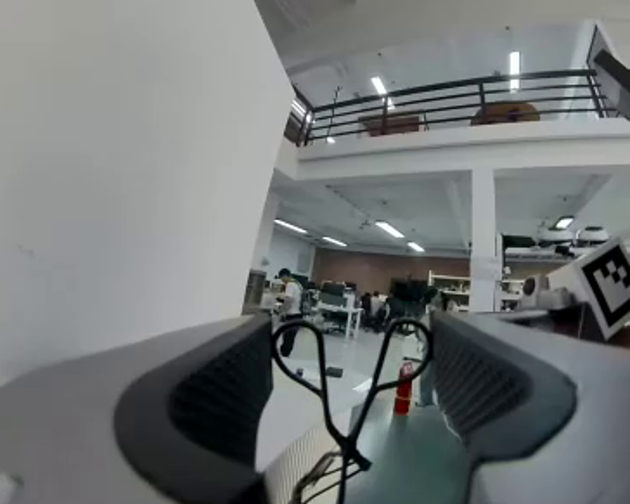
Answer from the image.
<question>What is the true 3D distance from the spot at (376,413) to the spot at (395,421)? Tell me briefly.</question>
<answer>0.20 m or so.</answer>
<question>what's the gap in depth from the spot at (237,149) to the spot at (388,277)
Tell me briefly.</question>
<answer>5.43 m.</answer>
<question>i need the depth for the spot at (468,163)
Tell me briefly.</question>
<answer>Roughly 2.25 m from the viewpoint.</answer>
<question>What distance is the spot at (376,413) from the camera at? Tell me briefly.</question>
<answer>Maybe 2.17 m.</answer>
